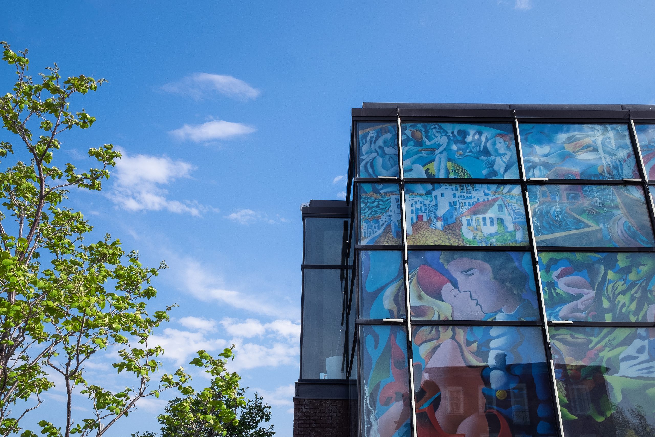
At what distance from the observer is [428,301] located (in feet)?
38.5

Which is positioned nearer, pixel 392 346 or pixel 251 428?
pixel 392 346

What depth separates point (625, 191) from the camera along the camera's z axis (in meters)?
12.9

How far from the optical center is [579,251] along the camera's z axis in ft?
40.1

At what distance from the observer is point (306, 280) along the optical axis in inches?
678

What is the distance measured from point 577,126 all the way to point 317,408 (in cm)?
989

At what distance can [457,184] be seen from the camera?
1288cm

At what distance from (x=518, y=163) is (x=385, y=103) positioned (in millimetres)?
3526

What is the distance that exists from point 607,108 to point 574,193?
2.66m

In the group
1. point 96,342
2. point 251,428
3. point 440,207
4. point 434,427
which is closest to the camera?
point 96,342

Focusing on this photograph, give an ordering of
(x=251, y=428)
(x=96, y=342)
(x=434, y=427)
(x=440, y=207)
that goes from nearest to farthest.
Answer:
(x=96, y=342)
(x=434, y=427)
(x=440, y=207)
(x=251, y=428)

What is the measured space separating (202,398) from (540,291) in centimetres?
730

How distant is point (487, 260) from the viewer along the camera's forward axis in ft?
39.8

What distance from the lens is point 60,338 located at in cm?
981

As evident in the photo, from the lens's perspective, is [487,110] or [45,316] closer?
[45,316]

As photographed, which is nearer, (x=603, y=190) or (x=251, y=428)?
(x=603, y=190)

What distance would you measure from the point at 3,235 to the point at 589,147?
1268 cm

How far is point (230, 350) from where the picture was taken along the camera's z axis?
1097 cm

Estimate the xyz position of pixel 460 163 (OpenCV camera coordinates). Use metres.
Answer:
(3.16, -1.30, 13.09)

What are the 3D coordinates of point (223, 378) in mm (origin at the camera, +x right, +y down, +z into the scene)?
(-2067, 3190, 10945)

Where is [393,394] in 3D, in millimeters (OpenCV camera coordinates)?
(1323, 3504, 10953)

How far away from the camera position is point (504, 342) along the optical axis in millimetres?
11336

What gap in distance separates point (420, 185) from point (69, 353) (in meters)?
8.20
